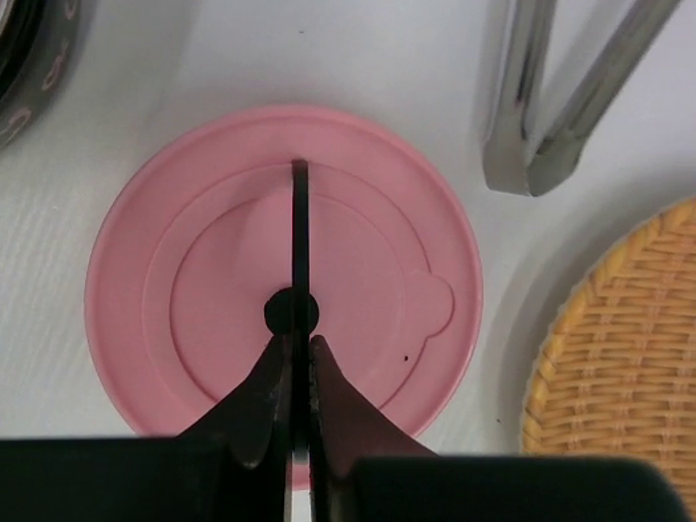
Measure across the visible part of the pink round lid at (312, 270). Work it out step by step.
Physical size ≈ 12.3 cm
Edges: (89, 269), (480, 271)
Size in pixels = √((480 - 89)² + (271 - 269)²) = 391 px
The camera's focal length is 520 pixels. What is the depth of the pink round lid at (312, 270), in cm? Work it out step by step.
Distance from the camera = focal length × physical size / size in pixels = 520 × 12.3 / 391 = 16.4 cm
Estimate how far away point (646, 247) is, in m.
0.194
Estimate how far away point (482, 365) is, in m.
0.212
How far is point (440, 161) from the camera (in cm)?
19.0
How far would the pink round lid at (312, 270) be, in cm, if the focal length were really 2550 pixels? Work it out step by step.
Distance from the camera = focal length × physical size / size in pixels = 2550 × 12.3 / 391 = 80.2 cm
